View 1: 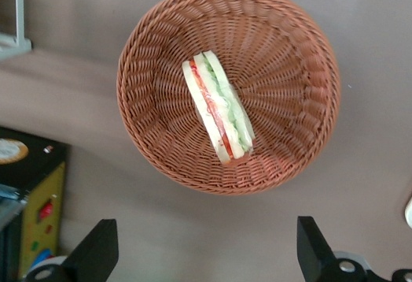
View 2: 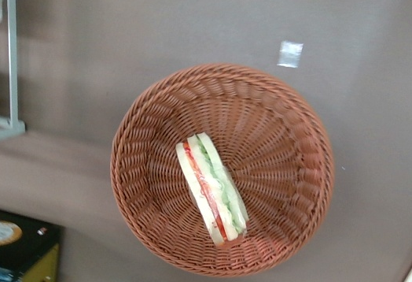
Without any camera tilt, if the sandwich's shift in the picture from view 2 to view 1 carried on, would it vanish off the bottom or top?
top
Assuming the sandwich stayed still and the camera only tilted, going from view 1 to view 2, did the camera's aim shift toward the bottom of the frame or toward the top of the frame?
toward the top of the frame
